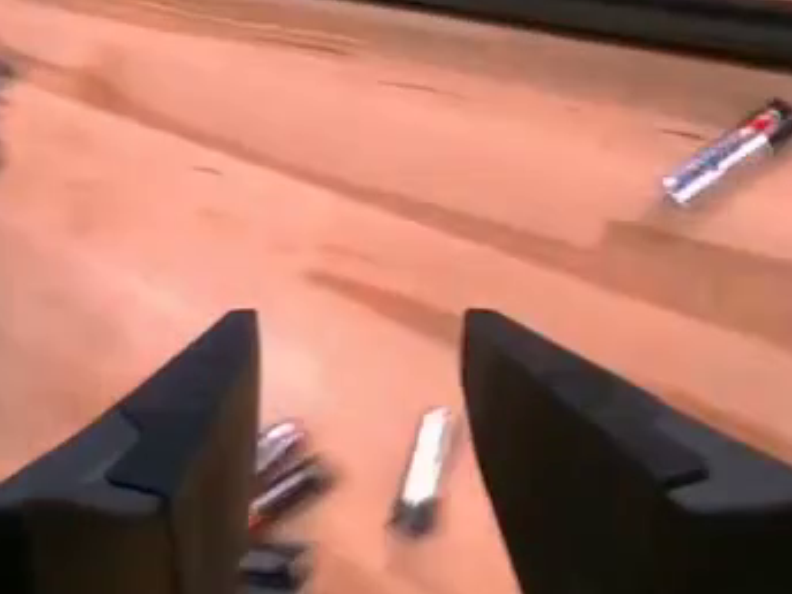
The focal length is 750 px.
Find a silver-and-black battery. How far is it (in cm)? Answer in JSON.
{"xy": [415, 503], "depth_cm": 29.3}
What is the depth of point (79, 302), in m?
0.421
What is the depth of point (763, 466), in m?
0.061
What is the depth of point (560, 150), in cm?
30.6
